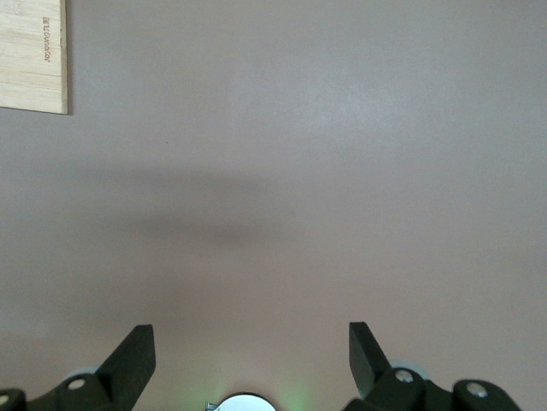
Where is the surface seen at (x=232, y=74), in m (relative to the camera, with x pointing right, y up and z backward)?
(-0.077, 0.233, -0.579)

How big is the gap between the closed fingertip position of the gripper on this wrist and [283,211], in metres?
0.47

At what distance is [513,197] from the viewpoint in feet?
2.00

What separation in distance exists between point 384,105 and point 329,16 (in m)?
0.18

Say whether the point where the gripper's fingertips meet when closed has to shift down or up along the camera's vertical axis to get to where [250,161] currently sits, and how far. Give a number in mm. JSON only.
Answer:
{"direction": "up", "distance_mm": 143}

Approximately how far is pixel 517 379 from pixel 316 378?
0.42m

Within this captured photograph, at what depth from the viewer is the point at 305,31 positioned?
1.841 feet

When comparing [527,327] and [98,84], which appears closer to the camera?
[98,84]

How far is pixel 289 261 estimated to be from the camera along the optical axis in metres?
0.65

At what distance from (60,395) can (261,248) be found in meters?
0.55

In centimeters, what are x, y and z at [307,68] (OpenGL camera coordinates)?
(5.5, 24.1, -57.3)

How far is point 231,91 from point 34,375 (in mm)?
742

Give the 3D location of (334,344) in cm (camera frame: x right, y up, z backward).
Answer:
(12.3, -28.6, -68.5)

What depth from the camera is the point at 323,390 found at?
2.325ft

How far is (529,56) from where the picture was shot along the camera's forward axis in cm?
55.9

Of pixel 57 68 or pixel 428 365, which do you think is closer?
pixel 57 68

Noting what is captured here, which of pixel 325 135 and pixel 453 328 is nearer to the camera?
pixel 325 135

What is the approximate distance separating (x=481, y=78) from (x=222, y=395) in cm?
80.6

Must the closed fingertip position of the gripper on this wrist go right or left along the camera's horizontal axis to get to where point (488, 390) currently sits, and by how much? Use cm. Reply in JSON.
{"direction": "right", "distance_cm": 7.1}

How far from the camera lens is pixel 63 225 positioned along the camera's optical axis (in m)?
0.65

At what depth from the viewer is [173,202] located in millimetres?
630

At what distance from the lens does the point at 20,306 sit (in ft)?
2.25

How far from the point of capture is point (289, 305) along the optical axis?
66.8cm

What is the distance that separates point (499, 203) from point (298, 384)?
1.783ft

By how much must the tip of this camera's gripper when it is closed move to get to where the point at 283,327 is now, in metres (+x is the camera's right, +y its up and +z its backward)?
(0.027, -0.188, -0.516)
